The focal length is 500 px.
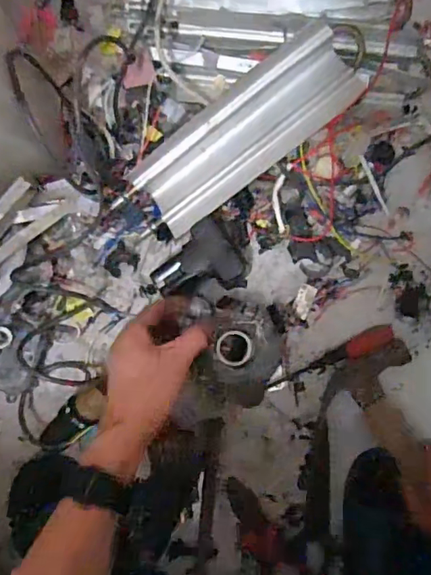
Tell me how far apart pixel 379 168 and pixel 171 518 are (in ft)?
1.59

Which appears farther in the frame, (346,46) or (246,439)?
(246,439)

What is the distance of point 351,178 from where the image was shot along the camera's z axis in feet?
1.92

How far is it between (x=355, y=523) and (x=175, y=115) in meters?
0.53

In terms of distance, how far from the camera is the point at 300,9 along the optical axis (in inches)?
23.95

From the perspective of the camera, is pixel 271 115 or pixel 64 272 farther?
pixel 64 272

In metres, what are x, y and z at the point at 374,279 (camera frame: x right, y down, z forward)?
(0.190, -0.009, 0.591)

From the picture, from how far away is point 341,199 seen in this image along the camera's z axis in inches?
23.22

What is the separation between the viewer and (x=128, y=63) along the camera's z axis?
58.3 cm

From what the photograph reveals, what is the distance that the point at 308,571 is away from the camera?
58.2 centimetres

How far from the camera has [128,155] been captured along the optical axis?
628mm

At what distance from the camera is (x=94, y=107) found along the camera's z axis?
631 millimetres

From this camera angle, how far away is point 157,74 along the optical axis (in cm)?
59.1

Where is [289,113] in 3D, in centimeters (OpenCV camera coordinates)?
(8.3, -19.3, 56.3)

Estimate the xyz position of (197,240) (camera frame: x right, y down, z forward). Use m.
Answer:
(-0.020, -0.052, 0.571)

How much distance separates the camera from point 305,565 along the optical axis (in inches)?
22.96

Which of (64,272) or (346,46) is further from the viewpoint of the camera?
(64,272)

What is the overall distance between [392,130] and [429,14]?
130 millimetres

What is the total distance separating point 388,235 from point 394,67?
0.19 meters

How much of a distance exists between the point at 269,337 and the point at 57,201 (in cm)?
30.4

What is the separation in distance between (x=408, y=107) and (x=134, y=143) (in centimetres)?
32.5
